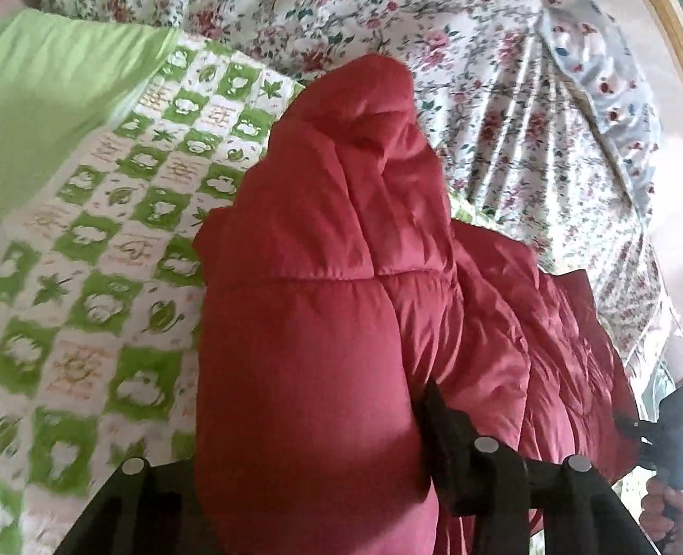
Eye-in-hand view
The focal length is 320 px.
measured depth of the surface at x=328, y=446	0.075 metres
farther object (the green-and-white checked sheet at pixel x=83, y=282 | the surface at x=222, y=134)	the surface at x=222, y=134
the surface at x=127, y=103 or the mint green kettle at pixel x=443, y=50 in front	no mint green kettle visible
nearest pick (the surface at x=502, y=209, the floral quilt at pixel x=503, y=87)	the floral quilt at pixel x=503, y=87
